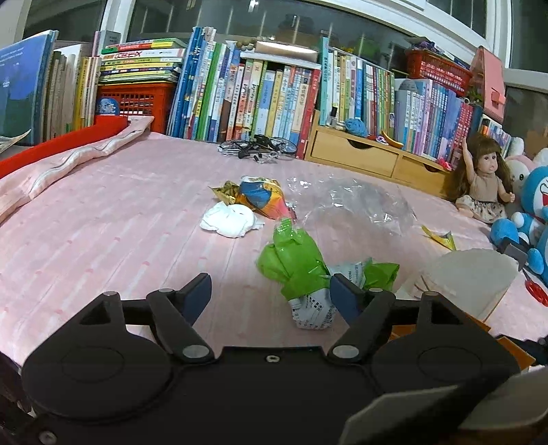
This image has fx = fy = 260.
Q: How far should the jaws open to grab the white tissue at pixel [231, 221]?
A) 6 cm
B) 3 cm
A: B)
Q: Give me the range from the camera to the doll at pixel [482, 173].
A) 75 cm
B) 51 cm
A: B)
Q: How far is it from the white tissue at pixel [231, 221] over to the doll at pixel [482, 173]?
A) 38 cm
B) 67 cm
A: B)
